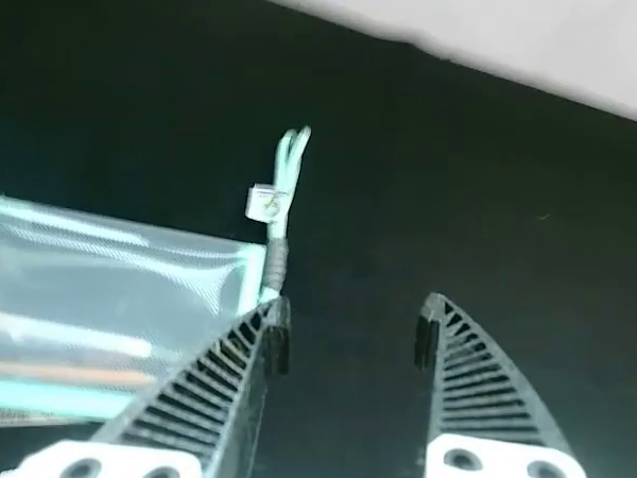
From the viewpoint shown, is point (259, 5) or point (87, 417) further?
point (259, 5)

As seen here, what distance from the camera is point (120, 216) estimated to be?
339 millimetres

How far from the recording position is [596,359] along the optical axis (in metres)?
0.39

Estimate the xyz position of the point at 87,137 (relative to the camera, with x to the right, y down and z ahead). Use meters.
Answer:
(-0.172, -0.075, 0.355)

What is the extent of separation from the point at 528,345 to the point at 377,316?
4.88 inches

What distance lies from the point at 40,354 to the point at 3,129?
167 millimetres

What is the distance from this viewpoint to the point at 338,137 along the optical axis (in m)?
0.41

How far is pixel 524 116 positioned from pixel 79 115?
1.290ft

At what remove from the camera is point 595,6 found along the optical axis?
434mm

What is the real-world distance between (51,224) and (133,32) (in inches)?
7.21

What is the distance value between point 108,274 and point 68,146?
10.5 centimetres

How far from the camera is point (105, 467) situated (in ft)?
0.24

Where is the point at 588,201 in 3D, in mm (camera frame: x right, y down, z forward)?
(245, -34, 444)

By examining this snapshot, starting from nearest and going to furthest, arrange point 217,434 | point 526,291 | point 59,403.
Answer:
point 217,434, point 59,403, point 526,291

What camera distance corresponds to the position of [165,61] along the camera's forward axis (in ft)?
1.30

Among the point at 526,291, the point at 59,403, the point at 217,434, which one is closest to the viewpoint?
the point at 217,434

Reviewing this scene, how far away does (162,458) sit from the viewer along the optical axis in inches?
2.95

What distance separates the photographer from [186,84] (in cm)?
39.3

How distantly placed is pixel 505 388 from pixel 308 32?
414 mm

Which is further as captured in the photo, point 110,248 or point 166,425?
point 110,248

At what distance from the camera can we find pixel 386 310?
0.36m

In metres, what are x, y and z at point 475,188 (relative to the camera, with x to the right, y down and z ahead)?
(0.136, -0.044, 0.421)

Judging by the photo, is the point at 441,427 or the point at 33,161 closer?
the point at 441,427
